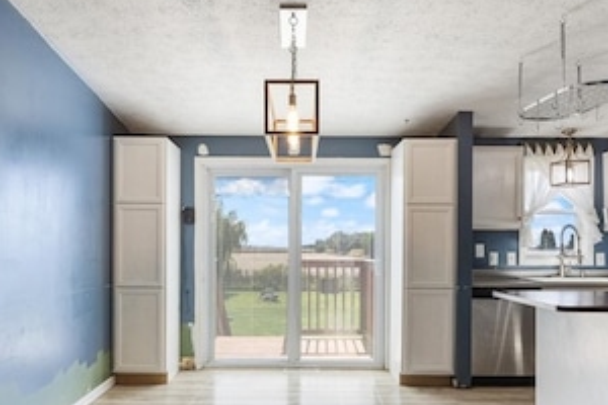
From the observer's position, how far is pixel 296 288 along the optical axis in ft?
19.8

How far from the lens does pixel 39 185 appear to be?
3653mm

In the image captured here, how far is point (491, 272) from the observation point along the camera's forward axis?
584 cm

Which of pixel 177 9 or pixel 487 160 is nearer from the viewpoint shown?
pixel 177 9

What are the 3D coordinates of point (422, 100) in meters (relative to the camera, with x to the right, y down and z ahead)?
(1.01, -0.85, 5.00)

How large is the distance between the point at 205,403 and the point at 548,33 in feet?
11.7

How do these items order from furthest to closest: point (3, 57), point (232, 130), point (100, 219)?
point (232, 130) → point (100, 219) → point (3, 57)

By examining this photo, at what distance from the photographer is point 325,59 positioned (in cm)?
406

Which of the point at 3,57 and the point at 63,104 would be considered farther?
the point at 63,104

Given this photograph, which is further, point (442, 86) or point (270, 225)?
point (270, 225)

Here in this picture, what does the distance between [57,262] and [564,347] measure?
3.42 m

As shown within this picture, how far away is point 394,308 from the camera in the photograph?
18.4ft

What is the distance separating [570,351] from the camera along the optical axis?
12.0 feet

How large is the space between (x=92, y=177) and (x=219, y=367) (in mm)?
2396

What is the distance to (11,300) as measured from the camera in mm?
3182

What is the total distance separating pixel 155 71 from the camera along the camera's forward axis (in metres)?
4.33

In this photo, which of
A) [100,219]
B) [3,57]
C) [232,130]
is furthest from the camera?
[232,130]

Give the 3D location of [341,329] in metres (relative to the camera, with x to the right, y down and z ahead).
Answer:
(0.40, 1.36, 6.12)

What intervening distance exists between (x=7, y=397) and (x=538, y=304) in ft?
10.3

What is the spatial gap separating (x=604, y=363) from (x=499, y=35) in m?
2.05

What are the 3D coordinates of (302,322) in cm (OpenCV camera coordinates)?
(-1, 128, 603)

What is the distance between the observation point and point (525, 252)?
6.01 m

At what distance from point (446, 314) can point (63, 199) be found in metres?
3.38
